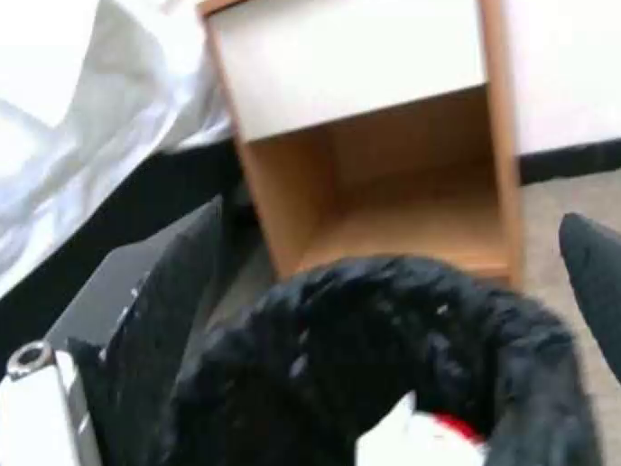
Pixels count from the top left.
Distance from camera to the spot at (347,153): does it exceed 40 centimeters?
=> Yes
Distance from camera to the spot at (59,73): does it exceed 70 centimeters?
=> No
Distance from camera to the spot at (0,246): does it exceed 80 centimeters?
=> No
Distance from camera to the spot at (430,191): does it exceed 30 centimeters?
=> Yes
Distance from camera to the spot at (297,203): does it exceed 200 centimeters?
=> No
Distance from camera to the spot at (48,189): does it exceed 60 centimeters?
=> No
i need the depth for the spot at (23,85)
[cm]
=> From the viewpoint of this photo, the spot at (23,85) is 40.0 centimeters away.
